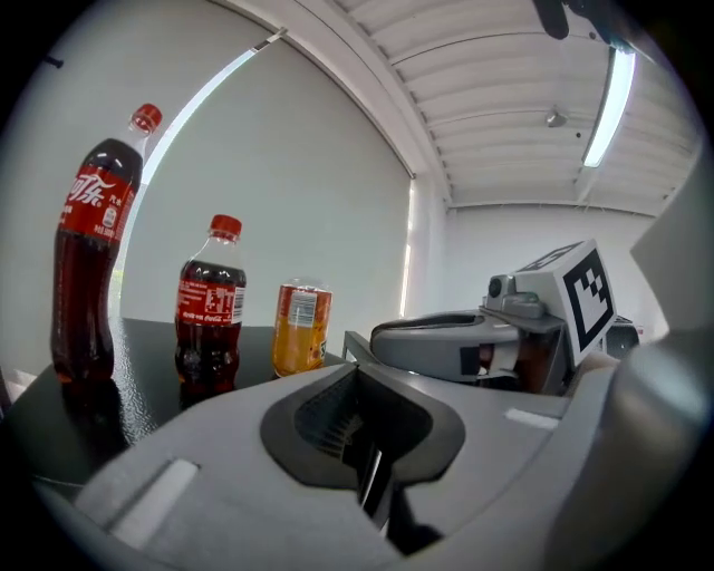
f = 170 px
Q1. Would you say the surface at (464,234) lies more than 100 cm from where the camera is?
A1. yes

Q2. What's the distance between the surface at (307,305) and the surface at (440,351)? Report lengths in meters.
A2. 0.136

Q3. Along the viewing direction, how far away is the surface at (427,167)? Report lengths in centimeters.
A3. 152.5

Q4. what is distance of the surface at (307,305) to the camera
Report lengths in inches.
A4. 7.0

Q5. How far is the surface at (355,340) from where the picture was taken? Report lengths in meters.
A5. 0.448

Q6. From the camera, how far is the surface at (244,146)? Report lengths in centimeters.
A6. 46.8

